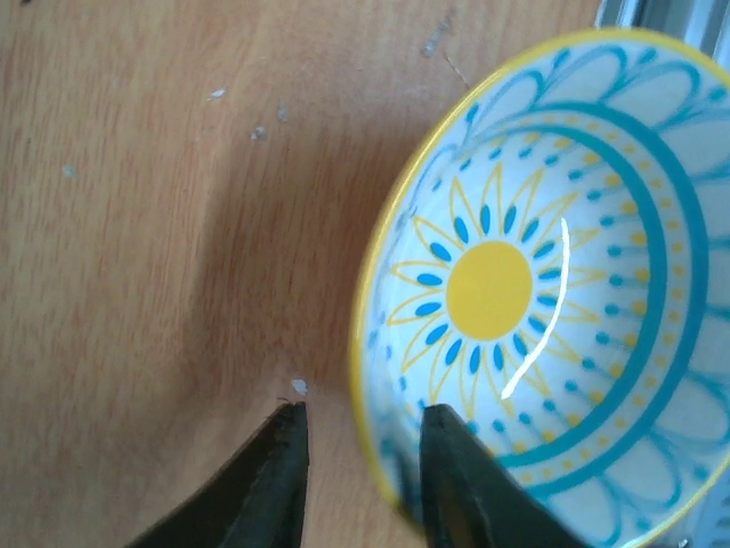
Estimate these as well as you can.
1. What's the length of the vector from the spot at (627, 349) to the spot at (108, 147) (centimetres)? A rough figure will do.
15
2. distance from camera to the spot at (96, 147) (centimetres)? A rough figure will do.
11
3. At what distance from the camera does the spot at (89, 524) appear (centimetres)? A rough figure will do.
12
4. Which is the more distant of the spot at (627, 349) and the spot at (108, 147)?
spot at (627, 349)
